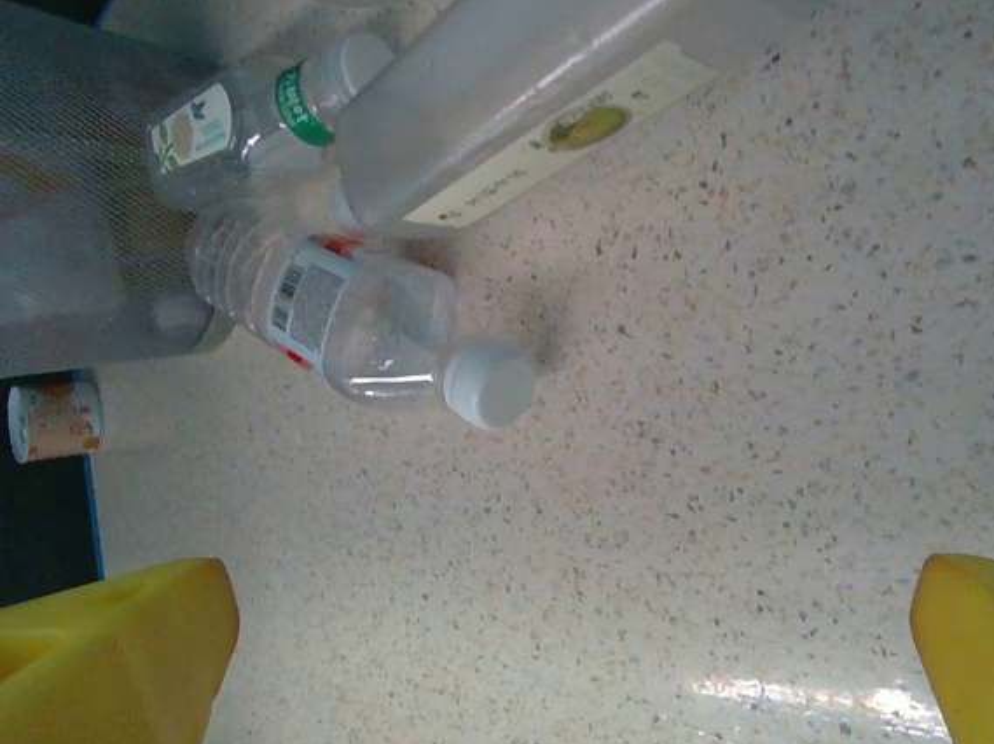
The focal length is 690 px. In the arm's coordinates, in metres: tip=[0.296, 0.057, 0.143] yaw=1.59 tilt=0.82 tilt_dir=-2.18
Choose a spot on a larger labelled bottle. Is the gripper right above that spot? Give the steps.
Larger labelled bottle: pixel (619, 13)
Spot straight below the gripper: (877, 453)
Offset right in the picture ≈ -0.048 m
Offset up in the picture ≈ 0.120 m
Picture right, in the arm's axes = (cos(yaw), sin(yaw)) = (cos(1.59), sin(1.59)) = (-0.019, 1.000)
Picture up, in the arm's axes = (-sin(yaw), cos(yaw)) = (-1.000, -0.019)
Move = offset right · picture right + offset up · picture up = -0.048 · (-0.019, 1.000) + 0.120 · (-1.000, -0.019) = (-0.119, -0.050) m
Target = tip + move = (0.296, 0.057) + (-0.119, -0.050) = (0.177, 0.007) m
Distance to move = √((-0.119)² + (-0.050)²) = 0.129 m
Lined up (within 0.02 m)? 0.129 ≥ 0.02, so no
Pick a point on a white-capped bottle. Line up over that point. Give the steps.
White-capped bottle: pixel (254, 126)
Spot straight below the gripper: (877, 453)
Offset right in the picture ≈ -0.265 m
Offset up in the picture ≈ 0.134 m
Picture right, in the arm's axes = (cos(yaw), sin(yaw)) = (cos(1.59), sin(1.59)) = (-0.019, 1.000)
Picture up, in the arm's axes = (-sin(yaw), cos(yaw)) = (-1.000, -0.019)
Move = offset right · picture right + offset up · picture up = -0.265 · (-0.019, 1.000) + 0.134 · (-1.000, -0.019) = (-0.129, -0.268) m
Target = tip + move = (0.296, 0.057) + (-0.129, -0.268) = (0.167, -0.211) m
Distance to move = √((-0.129)² + (-0.268)²) = 0.297 m
Lined up before moving (within 0.02 m)? 0.297 ≥ 0.02, so no
